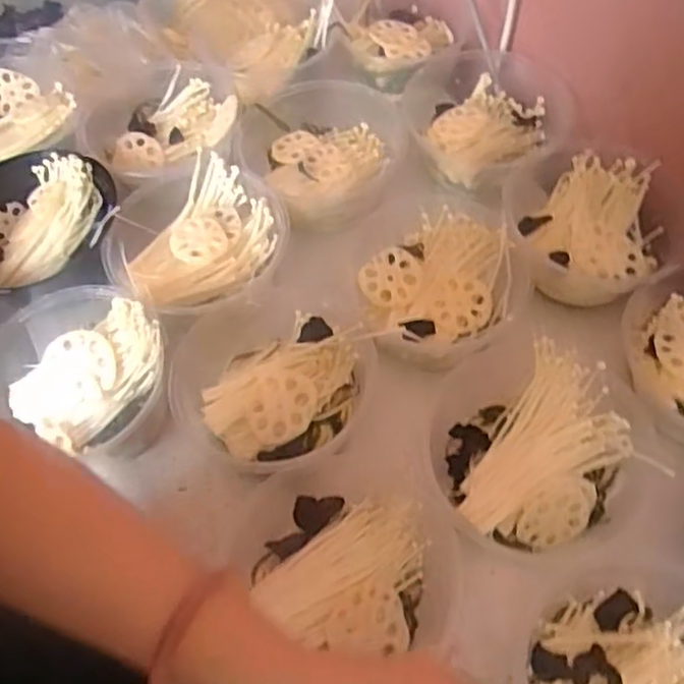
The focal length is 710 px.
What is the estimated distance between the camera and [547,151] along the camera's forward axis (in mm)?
671

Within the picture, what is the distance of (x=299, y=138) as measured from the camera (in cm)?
74.3

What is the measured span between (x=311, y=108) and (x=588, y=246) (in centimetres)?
33.3

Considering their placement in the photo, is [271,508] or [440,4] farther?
[440,4]

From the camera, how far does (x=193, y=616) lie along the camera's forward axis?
1.112 feet

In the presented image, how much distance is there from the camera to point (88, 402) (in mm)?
589

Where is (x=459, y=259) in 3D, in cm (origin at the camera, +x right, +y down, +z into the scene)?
(10.3, -7.3, 62.2)

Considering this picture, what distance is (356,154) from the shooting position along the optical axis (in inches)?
28.78

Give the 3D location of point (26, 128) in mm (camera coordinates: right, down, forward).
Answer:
(-344, -233, 771)

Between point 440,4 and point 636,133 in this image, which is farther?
point 440,4

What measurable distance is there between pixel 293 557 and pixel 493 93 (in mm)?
540

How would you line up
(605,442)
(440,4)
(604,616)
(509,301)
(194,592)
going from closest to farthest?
(194,592)
(604,616)
(605,442)
(509,301)
(440,4)

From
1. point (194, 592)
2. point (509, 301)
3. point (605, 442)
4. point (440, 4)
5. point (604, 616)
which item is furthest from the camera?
point (440, 4)

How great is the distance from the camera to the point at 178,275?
0.648 meters

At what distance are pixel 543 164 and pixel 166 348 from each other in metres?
0.390

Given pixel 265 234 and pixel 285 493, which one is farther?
pixel 265 234

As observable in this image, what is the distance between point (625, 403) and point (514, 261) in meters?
0.157

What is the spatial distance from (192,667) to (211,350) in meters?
0.321

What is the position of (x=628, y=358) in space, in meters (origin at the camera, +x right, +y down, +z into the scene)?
(0.243, 0.014, 0.598)

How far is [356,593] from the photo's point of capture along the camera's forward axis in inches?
19.34

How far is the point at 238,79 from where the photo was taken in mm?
767

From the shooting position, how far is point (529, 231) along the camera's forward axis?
2.094ft

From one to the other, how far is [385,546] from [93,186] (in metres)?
0.453
